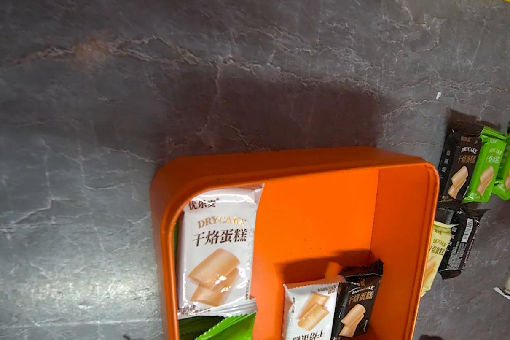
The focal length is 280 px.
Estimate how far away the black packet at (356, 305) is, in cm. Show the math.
Actual size ≈ 6.6 cm
Opposite edges: (353, 336), (362, 266)
Size in the image = √((362 - 353)² + (336 - 266)²) = 71 px
Depth = focal length · actual size / size in the image = 280 · 6.6 / 71 = 26.0 cm
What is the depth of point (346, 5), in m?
0.197
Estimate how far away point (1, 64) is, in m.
0.123
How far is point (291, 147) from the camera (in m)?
0.204
